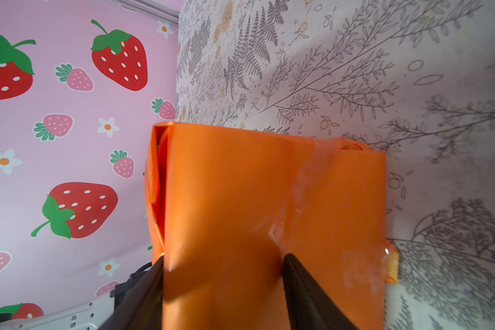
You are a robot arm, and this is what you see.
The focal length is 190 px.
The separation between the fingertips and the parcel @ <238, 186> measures 43 millimetres.
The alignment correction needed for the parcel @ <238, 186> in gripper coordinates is 4 millimetres to the right and 42 millimetres up.
